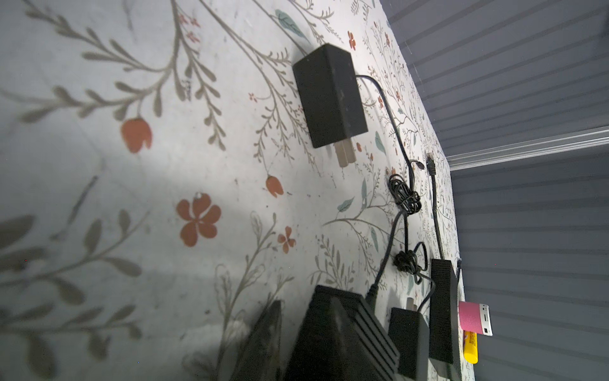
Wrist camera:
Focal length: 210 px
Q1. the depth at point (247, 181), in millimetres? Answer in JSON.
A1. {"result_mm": 95}

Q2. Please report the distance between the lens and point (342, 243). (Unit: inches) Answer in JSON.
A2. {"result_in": 5.9}

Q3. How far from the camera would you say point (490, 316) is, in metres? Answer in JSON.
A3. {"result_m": 0.625}

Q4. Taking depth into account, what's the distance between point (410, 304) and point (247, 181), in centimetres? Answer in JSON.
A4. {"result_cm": 20.0}

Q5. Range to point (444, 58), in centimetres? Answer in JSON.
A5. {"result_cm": 42.2}

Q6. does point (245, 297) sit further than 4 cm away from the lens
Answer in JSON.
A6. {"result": true}

